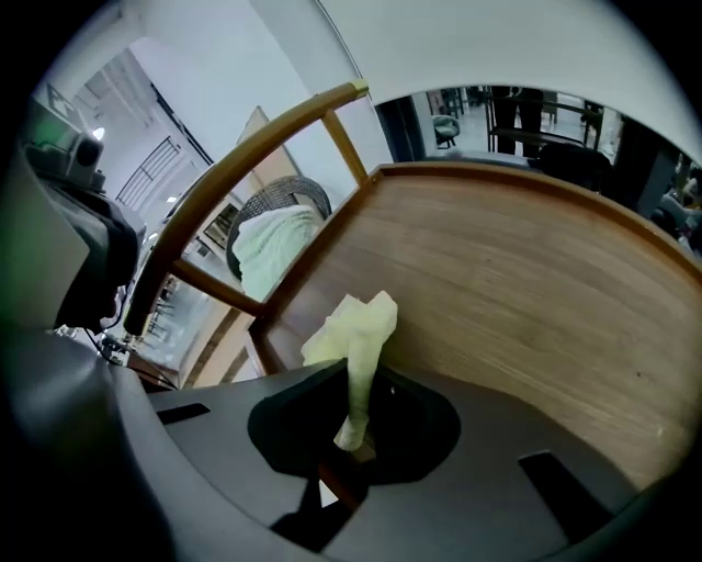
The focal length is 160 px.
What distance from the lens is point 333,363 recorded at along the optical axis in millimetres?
100

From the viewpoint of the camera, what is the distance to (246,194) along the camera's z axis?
3.950ft

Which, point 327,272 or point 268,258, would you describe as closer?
point 327,272

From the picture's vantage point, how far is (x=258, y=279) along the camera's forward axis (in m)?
0.55

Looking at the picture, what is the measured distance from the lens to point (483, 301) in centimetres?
9.5

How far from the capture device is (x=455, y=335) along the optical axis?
94 millimetres

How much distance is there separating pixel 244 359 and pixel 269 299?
1.29 metres

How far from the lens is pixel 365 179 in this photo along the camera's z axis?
214 mm

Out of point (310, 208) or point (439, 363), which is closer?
point (439, 363)

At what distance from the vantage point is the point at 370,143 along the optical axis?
51.1 cm

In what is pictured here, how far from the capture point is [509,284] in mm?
90

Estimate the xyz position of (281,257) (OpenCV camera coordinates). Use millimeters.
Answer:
(-251, -76, 514)

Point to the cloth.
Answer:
[358, 329]

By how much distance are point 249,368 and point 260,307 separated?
127.8 centimetres

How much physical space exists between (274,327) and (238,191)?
1595 mm

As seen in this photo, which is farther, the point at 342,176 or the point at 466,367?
the point at 342,176

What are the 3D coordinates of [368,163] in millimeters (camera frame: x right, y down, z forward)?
(38, -440, 547)

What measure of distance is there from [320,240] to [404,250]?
0.332ft
